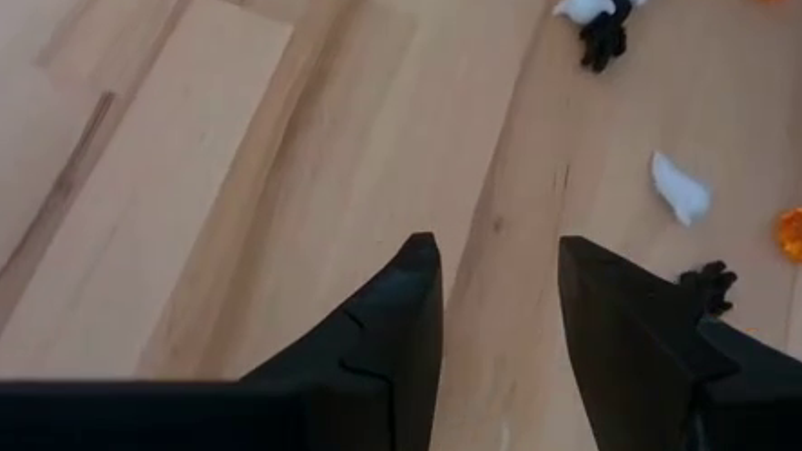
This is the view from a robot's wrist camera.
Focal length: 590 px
Question: Please report the distance between the lens and the white ghost at (683, 191).
Answer: about 23.8 cm

Question: If the gripper were to line up with the white ghost at (683, 191), would it shift left or right?
Answer: right

